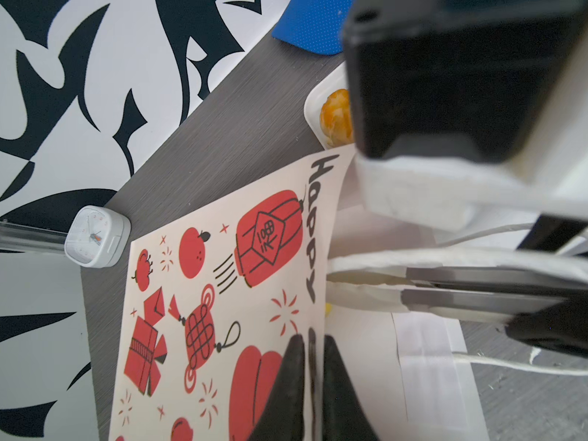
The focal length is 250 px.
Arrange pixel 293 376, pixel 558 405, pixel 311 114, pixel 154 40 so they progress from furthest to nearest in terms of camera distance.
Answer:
1. pixel 154 40
2. pixel 311 114
3. pixel 558 405
4. pixel 293 376

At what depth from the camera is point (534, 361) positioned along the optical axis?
0.607 feet

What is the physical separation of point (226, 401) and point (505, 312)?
138mm

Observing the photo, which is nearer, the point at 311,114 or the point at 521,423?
the point at 521,423

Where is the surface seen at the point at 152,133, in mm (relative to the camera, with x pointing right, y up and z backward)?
(-276, 161, -499)

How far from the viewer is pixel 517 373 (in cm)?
18.8

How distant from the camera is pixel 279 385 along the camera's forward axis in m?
0.072

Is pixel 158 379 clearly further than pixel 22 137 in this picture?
No

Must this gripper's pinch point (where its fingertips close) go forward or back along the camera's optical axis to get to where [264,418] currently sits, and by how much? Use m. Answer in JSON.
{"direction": "back", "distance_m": 0.033}

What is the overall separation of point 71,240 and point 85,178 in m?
0.122

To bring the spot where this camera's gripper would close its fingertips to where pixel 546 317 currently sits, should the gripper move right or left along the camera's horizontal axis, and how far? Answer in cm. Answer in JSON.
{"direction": "right", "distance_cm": 8.9}

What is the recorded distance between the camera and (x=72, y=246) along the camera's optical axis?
0.451 meters

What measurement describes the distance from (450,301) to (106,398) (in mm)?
491

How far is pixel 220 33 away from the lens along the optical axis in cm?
42.9

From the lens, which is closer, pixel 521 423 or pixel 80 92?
pixel 521 423

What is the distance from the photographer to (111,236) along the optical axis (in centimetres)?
43.2

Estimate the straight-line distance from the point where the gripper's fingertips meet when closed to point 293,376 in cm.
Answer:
2.2

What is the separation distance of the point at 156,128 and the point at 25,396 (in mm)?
445

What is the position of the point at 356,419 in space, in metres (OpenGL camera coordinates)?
(0.014, -0.041, -0.056)

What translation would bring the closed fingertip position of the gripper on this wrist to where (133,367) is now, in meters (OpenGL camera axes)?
(-0.132, -0.062, -0.113)

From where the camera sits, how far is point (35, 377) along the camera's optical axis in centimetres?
42.9

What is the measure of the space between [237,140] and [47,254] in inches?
18.77

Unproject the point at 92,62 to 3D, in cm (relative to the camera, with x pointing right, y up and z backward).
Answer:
(-30.3, 22.4, -38.5)

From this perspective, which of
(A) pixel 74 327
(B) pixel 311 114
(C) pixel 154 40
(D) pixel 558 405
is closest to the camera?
(D) pixel 558 405

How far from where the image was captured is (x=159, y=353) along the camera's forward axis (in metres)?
0.191

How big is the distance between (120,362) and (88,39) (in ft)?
1.346

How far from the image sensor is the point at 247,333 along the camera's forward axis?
133 mm
